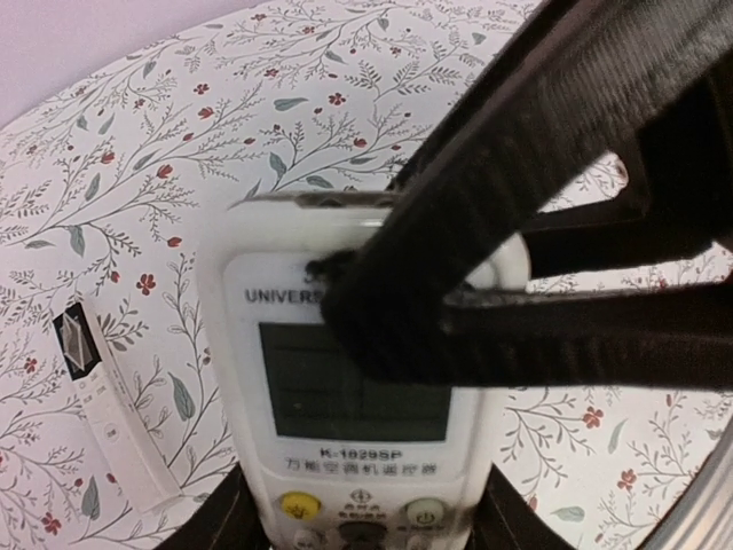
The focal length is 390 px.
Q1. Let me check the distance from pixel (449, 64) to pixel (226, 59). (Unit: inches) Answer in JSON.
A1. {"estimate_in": 9.7}

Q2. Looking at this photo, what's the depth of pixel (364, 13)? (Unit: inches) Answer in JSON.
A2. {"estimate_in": 16.4}

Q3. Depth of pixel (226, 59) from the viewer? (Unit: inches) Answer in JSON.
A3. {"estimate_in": 14.5}

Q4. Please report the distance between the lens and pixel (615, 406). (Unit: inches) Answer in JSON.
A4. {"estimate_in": 9.7}

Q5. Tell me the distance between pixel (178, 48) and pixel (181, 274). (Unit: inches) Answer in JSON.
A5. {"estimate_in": 11.8}

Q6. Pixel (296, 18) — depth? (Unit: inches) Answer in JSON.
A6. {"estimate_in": 15.9}

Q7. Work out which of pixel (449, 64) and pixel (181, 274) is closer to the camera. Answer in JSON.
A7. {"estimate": "pixel (181, 274)"}

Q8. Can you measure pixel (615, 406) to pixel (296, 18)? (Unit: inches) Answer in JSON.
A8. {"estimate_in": 20.5}

